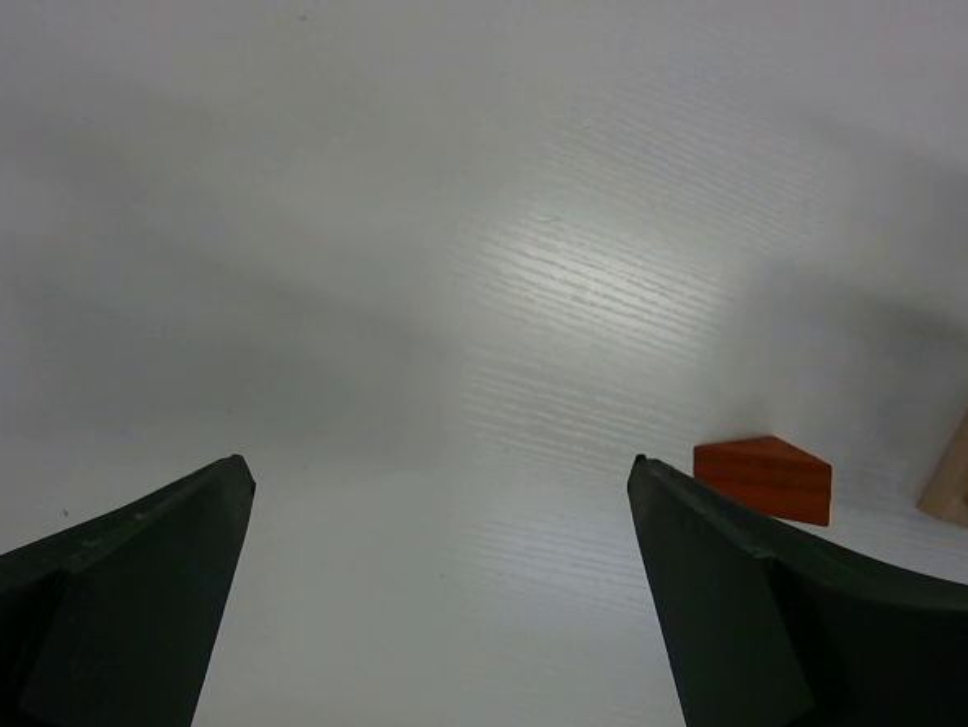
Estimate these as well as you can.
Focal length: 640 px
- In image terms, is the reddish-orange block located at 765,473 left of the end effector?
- nope
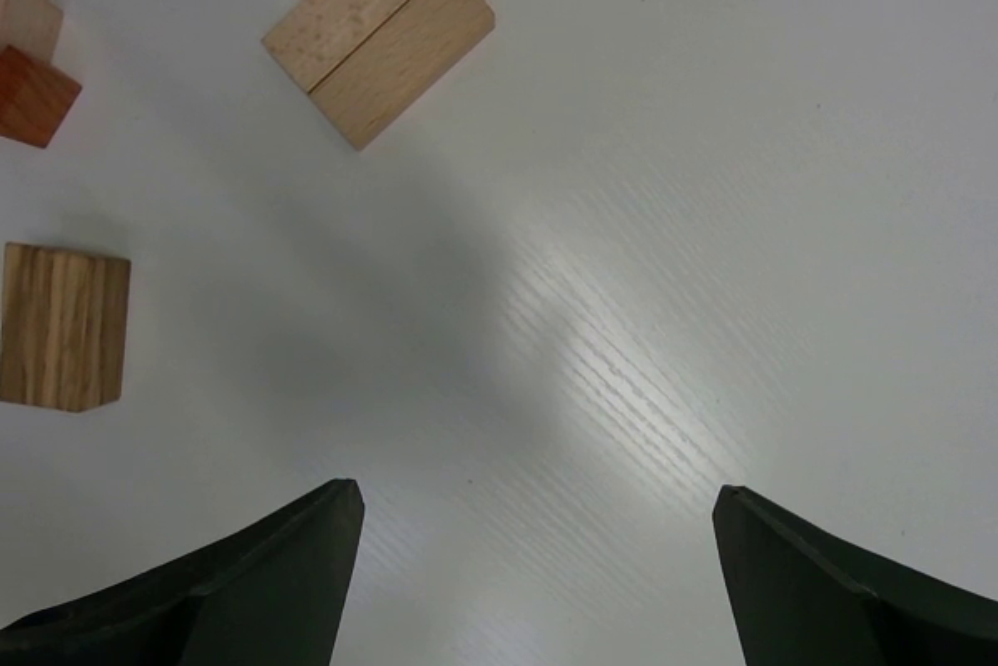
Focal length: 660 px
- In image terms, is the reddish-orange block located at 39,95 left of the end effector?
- yep
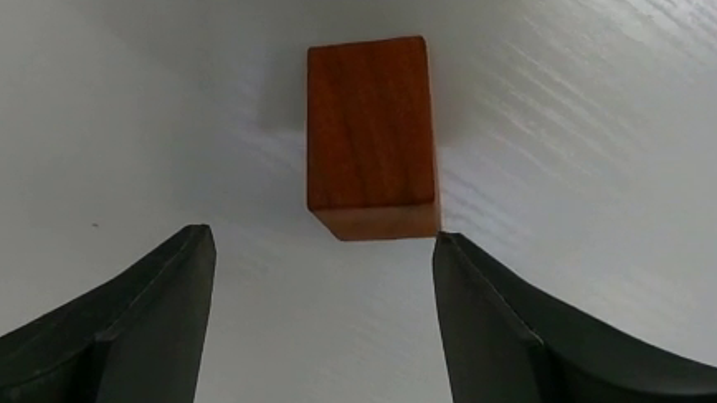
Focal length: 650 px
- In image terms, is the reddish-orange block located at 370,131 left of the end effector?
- nope
